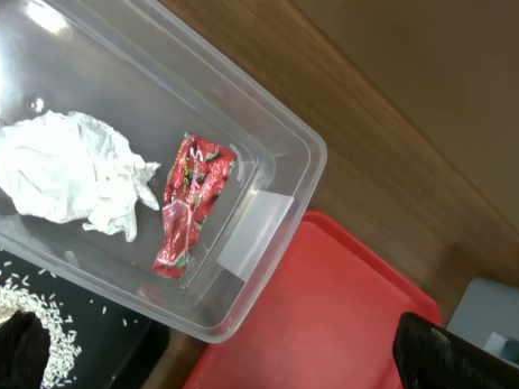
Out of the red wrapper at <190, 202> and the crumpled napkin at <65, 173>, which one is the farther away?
the red wrapper
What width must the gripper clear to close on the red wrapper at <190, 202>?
4.5 cm
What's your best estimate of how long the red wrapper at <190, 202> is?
13.5 cm
